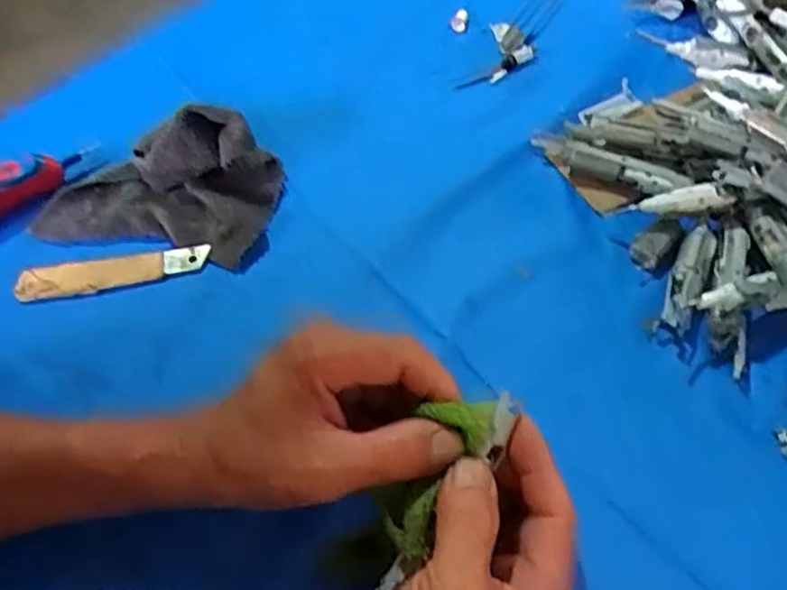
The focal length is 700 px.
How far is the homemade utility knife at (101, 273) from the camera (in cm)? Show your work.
Opposite edges: (13, 287), (206, 262)
Actual size across the line of sight ≈ 12.7 cm
Size in the image = √((206 − 13)² + (287 − 262)²) = 195 px
Distance = focal length × actual size / size in the image = 700 × 12.7 / 195 = 45.6 cm
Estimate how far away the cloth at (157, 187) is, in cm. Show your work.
Opposite edges: (53, 195), (267, 230)
Actual size across the line of sight ≈ 14.8 cm
Size in the image = √((267 − 53)² + (230 − 195)²) = 217 px
Distance = focal length × actual size / size in the image = 700 × 14.8 / 217 = 47.7 cm
